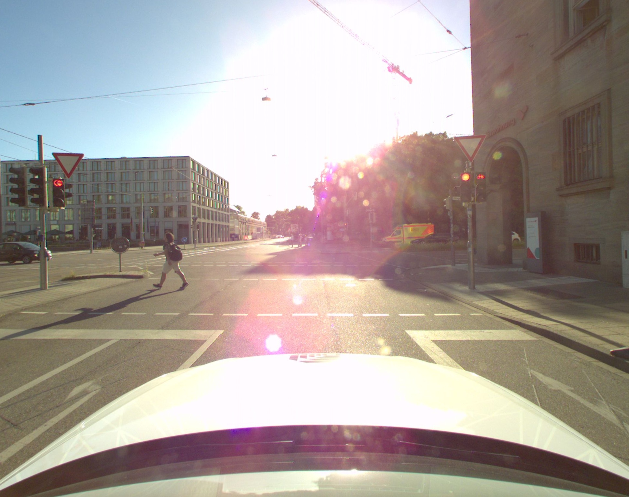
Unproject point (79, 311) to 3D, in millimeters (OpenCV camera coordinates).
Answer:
(-4891, 1297, 6548)

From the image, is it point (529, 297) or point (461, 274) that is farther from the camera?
point (461, 274)

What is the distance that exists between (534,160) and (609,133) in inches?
107

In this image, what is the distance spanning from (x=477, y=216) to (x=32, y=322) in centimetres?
1554

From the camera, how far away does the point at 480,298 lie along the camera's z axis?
7.56 meters

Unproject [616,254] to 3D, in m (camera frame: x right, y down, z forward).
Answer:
(7.46, 0.14, 7.89)

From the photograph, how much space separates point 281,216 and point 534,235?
232 feet

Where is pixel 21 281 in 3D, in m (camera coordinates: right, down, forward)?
(-10.88, 1.21, 11.59)

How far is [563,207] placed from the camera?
945 cm

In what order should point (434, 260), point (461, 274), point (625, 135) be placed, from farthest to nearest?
point (434, 260) > point (461, 274) > point (625, 135)

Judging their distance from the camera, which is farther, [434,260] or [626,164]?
[434,260]

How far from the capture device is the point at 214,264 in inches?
675

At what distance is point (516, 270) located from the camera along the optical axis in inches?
434

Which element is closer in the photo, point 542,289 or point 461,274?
point 542,289

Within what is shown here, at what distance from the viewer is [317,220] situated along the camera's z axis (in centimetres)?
7284

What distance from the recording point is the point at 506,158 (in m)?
13.1

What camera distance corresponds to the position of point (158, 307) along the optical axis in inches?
275

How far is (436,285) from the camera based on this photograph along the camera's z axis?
9.69 m

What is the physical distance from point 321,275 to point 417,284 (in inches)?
143

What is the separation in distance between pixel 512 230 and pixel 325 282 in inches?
356

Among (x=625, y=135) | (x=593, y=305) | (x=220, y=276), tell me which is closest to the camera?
(x=593, y=305)

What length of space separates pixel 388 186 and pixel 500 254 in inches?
1343

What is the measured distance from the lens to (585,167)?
8563 mm
